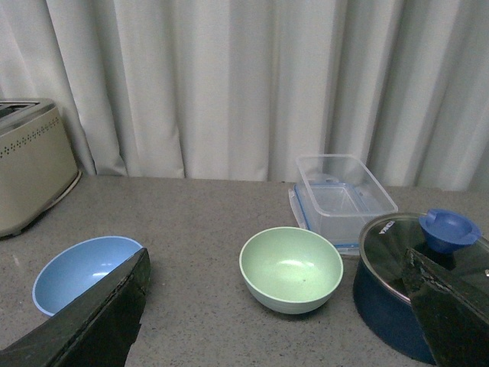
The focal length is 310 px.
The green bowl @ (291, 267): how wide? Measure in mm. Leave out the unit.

130

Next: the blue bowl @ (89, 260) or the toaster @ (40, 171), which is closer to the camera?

blue bowl

